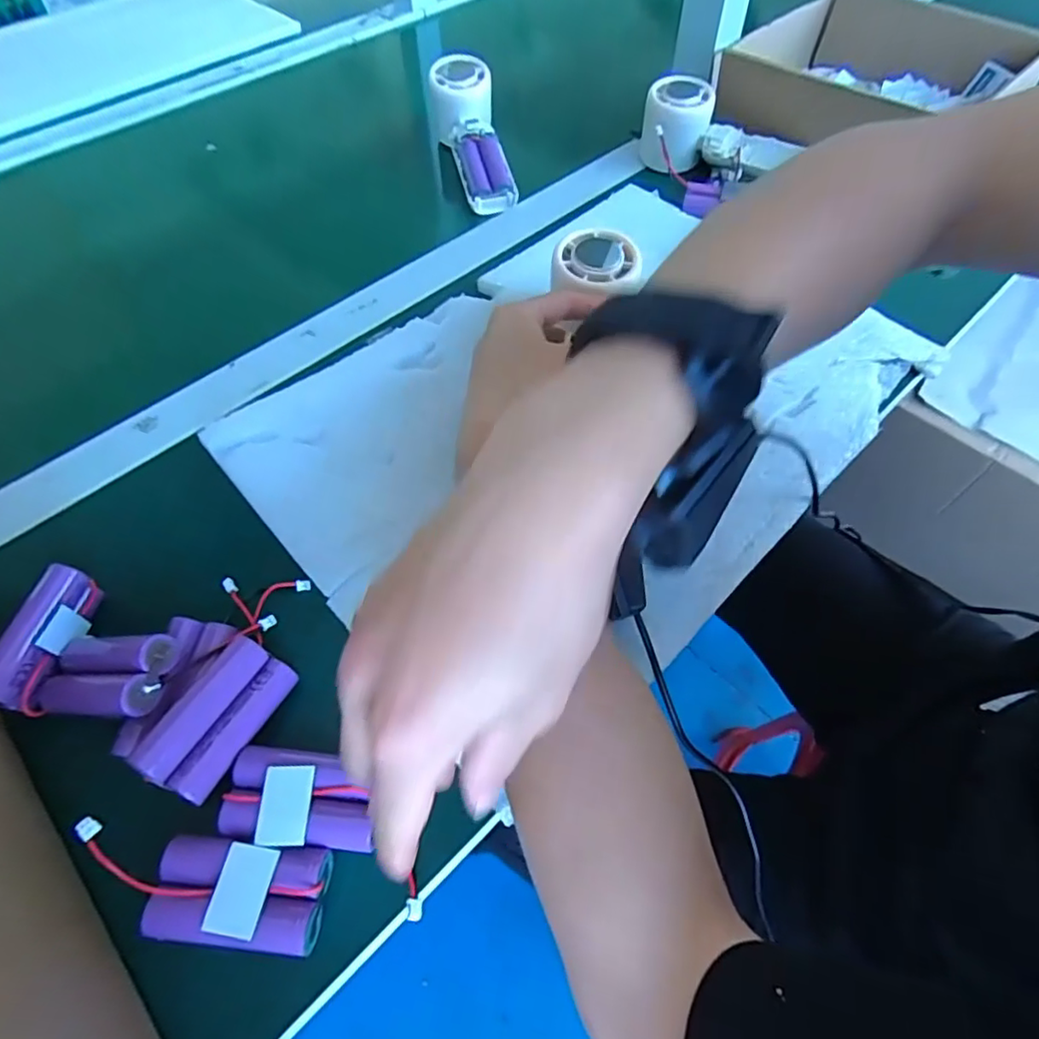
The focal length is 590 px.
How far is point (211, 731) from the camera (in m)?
0.256
